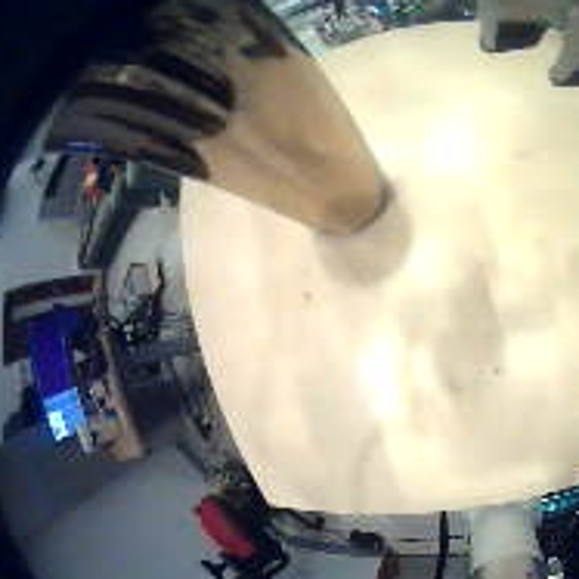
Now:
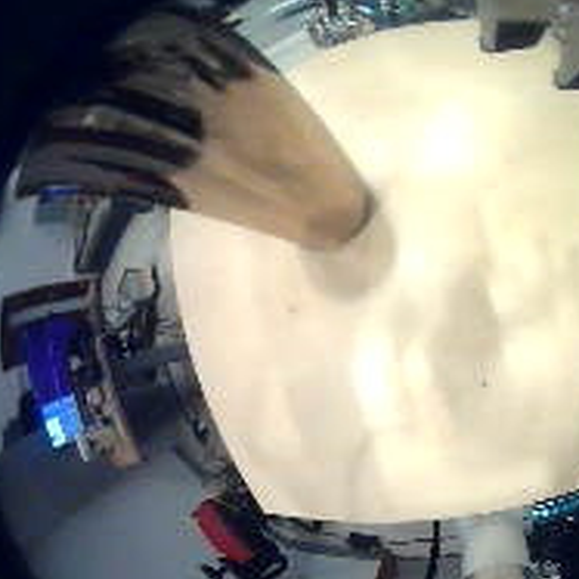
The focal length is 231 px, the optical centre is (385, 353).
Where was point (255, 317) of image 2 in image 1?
[266, 305]
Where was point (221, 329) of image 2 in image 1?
[231, 317]
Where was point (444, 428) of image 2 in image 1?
[454, 419]
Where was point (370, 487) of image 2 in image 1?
[376, 479]
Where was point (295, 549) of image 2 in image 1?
[296, 546]
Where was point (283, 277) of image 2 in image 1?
[296, 265]
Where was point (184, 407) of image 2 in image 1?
[187, 401]
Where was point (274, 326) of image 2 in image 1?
[285, 314]
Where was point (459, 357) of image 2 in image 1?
[471, 347]
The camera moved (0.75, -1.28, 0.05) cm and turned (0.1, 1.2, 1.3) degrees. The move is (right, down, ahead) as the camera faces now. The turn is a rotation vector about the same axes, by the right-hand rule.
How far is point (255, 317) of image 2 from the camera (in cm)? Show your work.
Match in image 1: (266, 305)
Lens distortion: too large to triangulate
Depth ≈ 29.1 cm
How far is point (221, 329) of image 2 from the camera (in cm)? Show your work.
Match in image 1: (231, 317)
Lens distortion: too large to triangulate
Depth ≈ 30.6 cm
